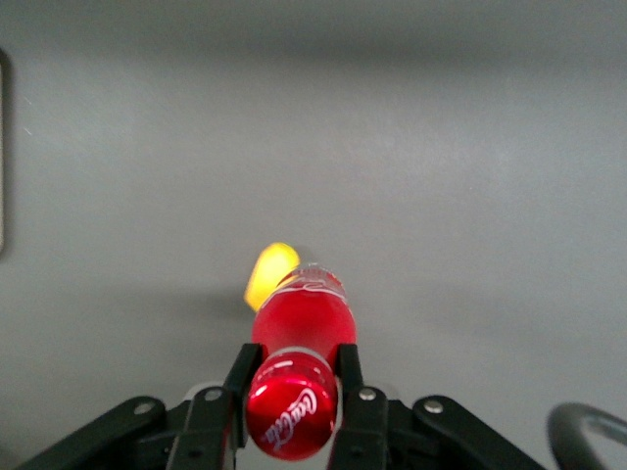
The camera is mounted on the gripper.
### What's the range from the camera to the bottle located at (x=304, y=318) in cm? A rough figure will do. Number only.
15

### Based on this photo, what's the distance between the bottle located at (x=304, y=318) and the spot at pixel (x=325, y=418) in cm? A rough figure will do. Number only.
5

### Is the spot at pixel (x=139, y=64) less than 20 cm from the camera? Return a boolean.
False

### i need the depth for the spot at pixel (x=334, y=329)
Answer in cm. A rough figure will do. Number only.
15

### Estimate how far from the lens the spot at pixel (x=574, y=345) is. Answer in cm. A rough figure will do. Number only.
44

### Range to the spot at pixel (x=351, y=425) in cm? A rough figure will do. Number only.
9

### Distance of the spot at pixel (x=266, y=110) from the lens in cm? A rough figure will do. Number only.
43

